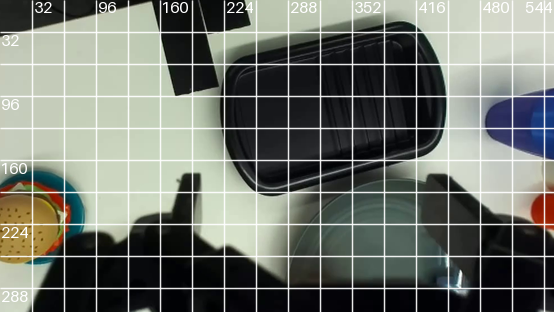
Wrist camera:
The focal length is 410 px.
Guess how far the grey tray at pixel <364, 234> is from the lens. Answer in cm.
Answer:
About 50 centimetres
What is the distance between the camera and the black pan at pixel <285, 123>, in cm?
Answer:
About 48 centimetres
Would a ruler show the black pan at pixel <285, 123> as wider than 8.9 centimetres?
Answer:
Yep
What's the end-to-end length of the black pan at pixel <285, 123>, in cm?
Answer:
About 26 centimetres
